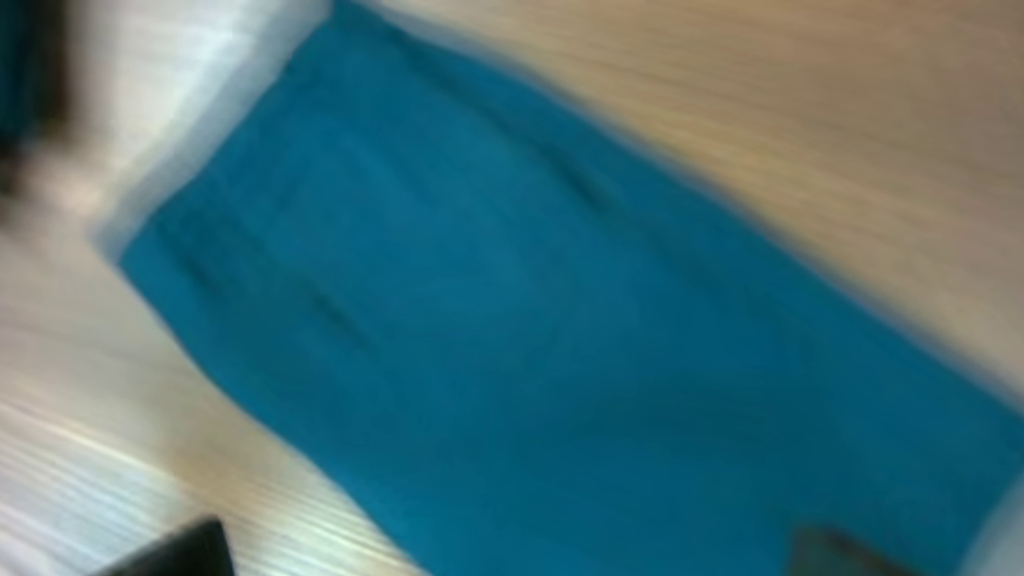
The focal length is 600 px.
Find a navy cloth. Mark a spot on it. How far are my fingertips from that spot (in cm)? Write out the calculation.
Where the fingertips would meet: pixel (520, 550), depth ≈ 9.5 cm
Navy cloth: pixel (591, 394), depth ≈ 33.3 cm
Forward = object depth - fingertip depth = 33.3 - 9.5 = 23.8 cm
Right of the fingertips ≈ 3.9 cm
Down from the fingertips ≈ 0.1 cm
Straight-line distance = sqrt(forward^2 + right^2 + down^2) = sqrt(23.8^2 + 3.9^2 + 0.1^2) = 24.1 cm
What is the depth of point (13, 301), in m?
0.391
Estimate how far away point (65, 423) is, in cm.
38.7
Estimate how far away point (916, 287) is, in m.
0.311
